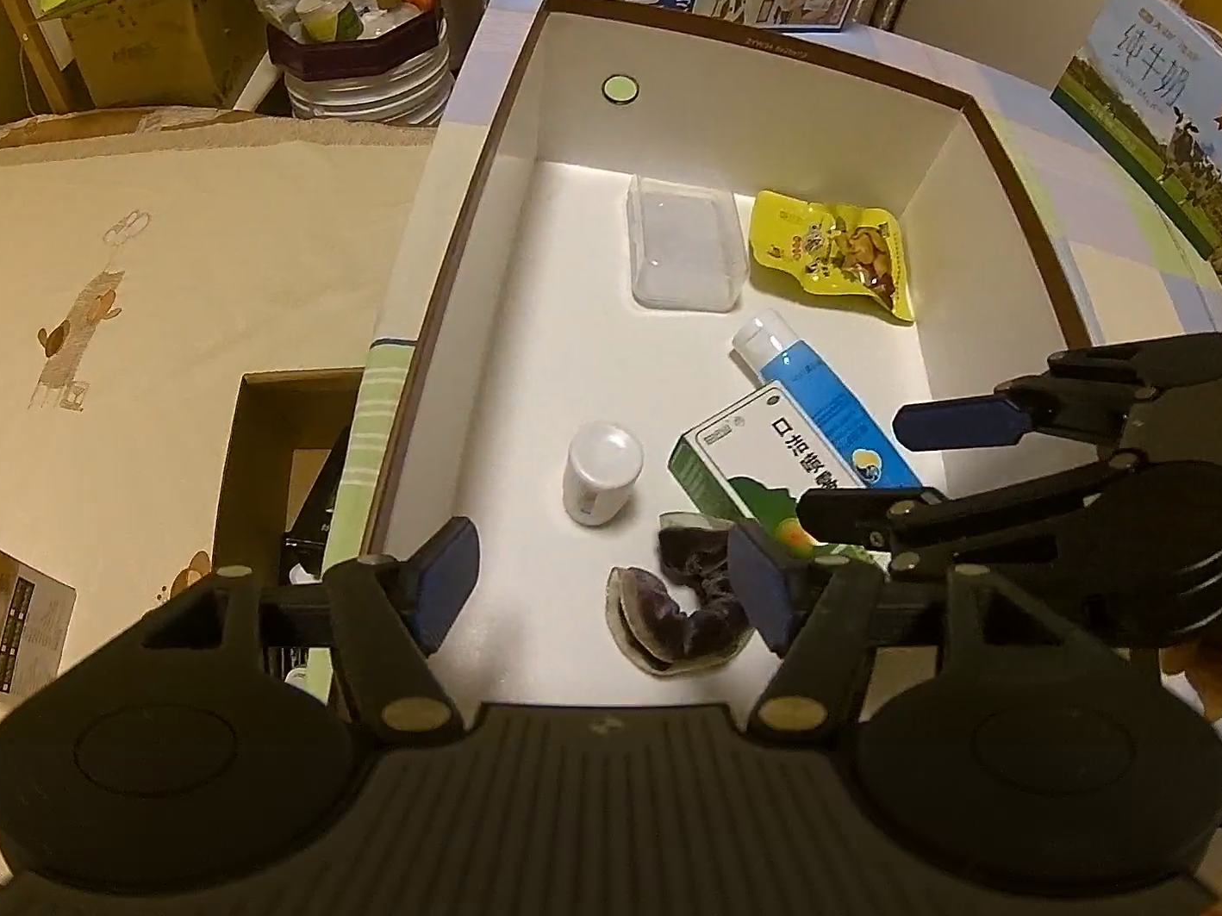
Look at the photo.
If the small white bottle @ (x=601, y=475) should be pushed toward the yellow snack pouch, do the fingers go on its right or left side in the camera image?
Answer:
left
Which side of the small white bottle @ (x=601, y=475), right or left, should a spoon go if it must sit between the small white bottle @ (x=601, y=475) and the blue tube in the picture?
Answer:
right
Which way should the camera pan to bring the yellow snack pouch to the centre of the view, right or left?
Answer:
right
